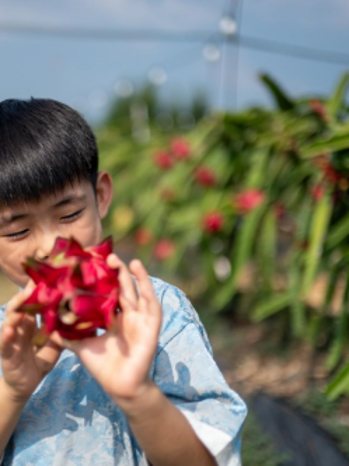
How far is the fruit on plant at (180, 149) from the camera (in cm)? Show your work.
Opposite edges: (179, 137), (179, 159)
Physical size ~ 14.4 cm
Size in the image = 159 - 137 = 22 px
Focal length ~ 620 px
Depth = focal length * physical size / size in the image = 620 * 14.4 / 22 = 405.8 cm
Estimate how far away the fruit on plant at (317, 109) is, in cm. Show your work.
Opposite edges: (308, 101), (326, 119)
Physical size ~ 10.8 cm
Size in the image = sqrt((326 - 308)**2 + (119 - 101)**2) = 25 px
Depth = focal length * physical size / size in the image = 620 * 10.8 / 25 = 267.8 cm
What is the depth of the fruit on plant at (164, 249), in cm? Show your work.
Opposite edges: (154, 249), (175, 249)
Physical size ~ 13.6 cm
Size in the image = 175 - 154 = 21 px
Depth = focal length * physical size / size in the image = 620 * 13.6 / 21 = 401.5 cm
